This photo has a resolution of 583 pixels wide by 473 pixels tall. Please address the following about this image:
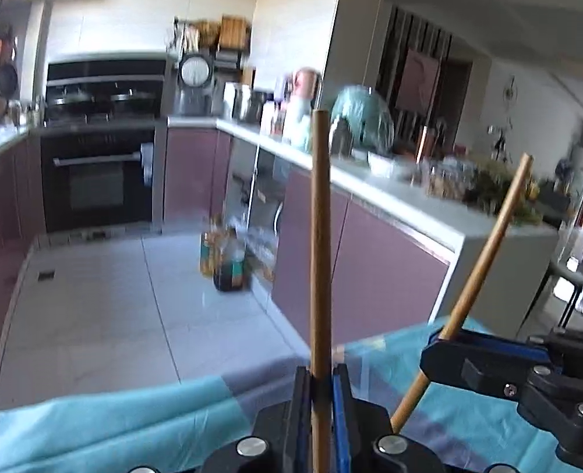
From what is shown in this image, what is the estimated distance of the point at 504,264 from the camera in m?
0.803

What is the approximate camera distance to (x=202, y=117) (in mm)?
2248

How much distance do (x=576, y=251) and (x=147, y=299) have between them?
5479mm

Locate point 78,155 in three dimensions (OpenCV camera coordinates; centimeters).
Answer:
(-130.8, -53.6, 189.7)

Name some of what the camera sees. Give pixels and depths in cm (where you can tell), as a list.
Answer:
- wooden chopstick [320,281]
- teal tablecloth [81,444]: 23.5 cm

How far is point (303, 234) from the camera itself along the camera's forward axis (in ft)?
4.431

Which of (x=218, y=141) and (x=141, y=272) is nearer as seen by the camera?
(x=141, y=272)

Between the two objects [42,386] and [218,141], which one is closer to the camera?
[42,386]

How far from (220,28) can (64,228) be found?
71.25 inches

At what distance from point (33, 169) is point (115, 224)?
69.5cm

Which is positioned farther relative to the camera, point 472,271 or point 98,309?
point 98,309

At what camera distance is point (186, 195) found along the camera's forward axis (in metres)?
2.357

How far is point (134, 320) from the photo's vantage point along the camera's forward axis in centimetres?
152.4

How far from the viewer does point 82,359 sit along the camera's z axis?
1.225 m

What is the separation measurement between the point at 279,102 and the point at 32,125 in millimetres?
1591

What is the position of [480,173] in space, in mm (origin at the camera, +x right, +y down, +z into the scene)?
(562, -206, 972)

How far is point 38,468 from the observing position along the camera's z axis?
0.197m

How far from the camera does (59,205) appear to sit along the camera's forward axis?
76.47 inches
